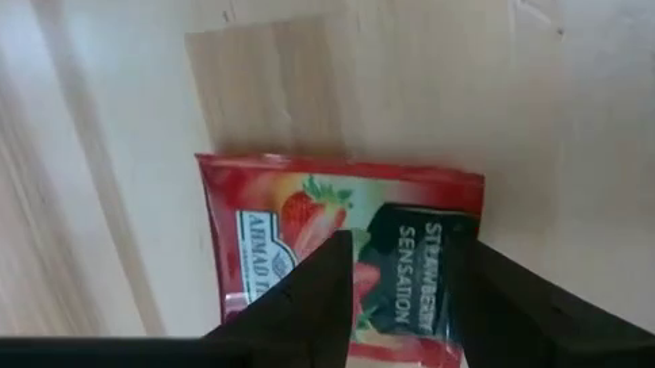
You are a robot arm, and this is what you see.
The left/right gap between the gripper fingers and the flat red paper tea packet located at (303, 219) measures 2.3 centimetres to the left.
The camera's distance to the flat red paper tea packet located at (303, 219) comes out to 11.0 centimetres.
Relative to where the jaws point in the wrist view, the flat red paper tea packet located at (303, 219) is 0.6 centimetres up.
